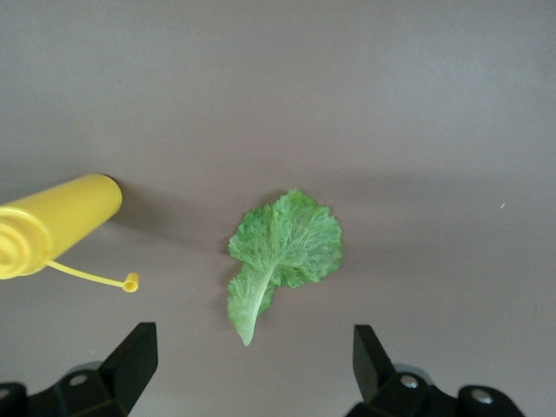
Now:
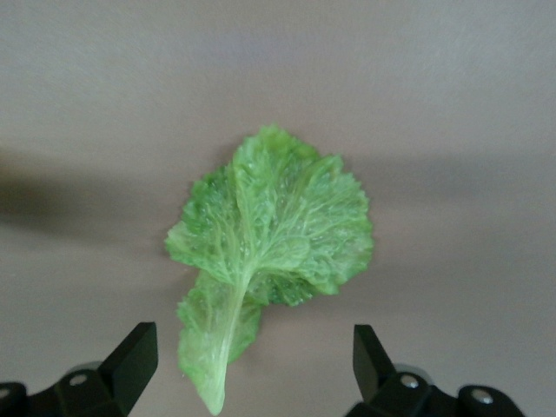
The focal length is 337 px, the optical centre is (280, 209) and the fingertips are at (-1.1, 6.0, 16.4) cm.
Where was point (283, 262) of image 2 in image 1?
[292, 262]
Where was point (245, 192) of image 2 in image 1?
[277, 224]
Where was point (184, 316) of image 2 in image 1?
[232, 288]
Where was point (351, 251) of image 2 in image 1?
[330, 259]
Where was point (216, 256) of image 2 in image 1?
[256, 256]
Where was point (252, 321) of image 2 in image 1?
[268, 295]
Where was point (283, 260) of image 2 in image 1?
[293, 261]
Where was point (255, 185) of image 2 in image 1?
[283, 220]
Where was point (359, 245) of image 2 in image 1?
[334, 255]
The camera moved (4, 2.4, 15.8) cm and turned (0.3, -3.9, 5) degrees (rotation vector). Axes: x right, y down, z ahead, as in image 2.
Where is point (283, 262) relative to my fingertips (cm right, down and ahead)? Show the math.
Same point in image 1: (292, 262)
Lens distortion: small
With the camera's turn undone = (292, 262) rotated by (-0.3, 3.9, -5) degrees = (320, 262)
Parallax in x = 320 - 283 = 37 px
Pixels from centre = 320 - 280 = 40 px
Depth = (focal length * move right - pixels from centre * move ahead) / parallax = (337 * 4 - 40 * 15.8) / 37 = (1348 - 632) / 37 = 716 / 37 = 19.4 cm
Right of the camera = (x - centre x) * depth / focal length = (283 - 280) * 19.4 / 337 = 0.2 cm
Down from the camera = (y - centre y) * depth / focal length = (262 - 209) * 19.4 / 337 = 3.1 cm
Offset = (right, down, depth) - fingertips = (0.2, 3.1, 19.4) - (-1.1, 6.0, 16.4) = (1.3, -2.9, 3.0) cm
Between the fingers? no
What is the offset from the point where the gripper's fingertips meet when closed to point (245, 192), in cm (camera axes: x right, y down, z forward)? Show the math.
Same point in image 1: (277, 224)
Lens distortion: small
With the camera's turn undone = (277, 224) rotated by (-0.3, 3.9, -5) degrees = (301, 225)
Parallax in x = 301 - 245 = 56 px
Pixels from centre = 301 - 280 = 21 px
Depth = (focal length * move right - pixels from centre * move ahead) / parallax = (337 * 4 - 21 * 15.8) / 56 = (1348 - 331.8) / 56 = 1016.2 / 56 = 18.1 cm
Right of the camera = (x - centre x) * depth / focal length = (245 - 280) * 18.1 / 337 = -1.9 cm
Down from the camera = (y - centre y) * depth / focal length = (192 - 209) * 18.1 / 337 = -0.9 cm
Offset = (right, down, depth) - fingertips = (-1.9, -0.9, 18.1) - (-1.1, 6.0, 16.4) = (-0.8, -6.9, 1.7) cm
Between the fingers? no
